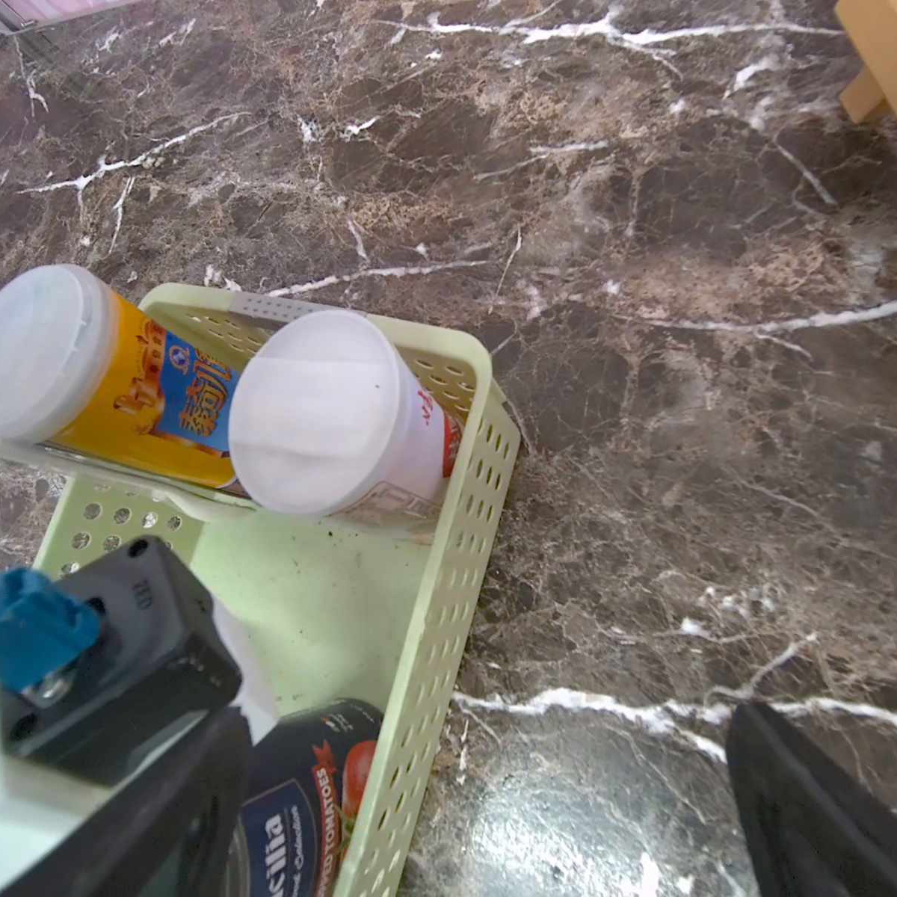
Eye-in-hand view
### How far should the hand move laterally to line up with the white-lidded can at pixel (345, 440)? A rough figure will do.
Left: 4 cm.

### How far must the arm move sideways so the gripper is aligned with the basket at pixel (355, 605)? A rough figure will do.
Left: 7 cm.

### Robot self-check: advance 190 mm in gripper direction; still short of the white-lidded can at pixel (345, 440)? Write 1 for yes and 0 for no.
0

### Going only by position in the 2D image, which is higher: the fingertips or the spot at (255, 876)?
The fingertips.

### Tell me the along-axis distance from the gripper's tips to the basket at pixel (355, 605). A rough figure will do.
15 cm.

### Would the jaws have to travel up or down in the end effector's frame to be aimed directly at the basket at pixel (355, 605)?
Down.

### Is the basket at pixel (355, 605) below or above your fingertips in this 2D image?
Above.

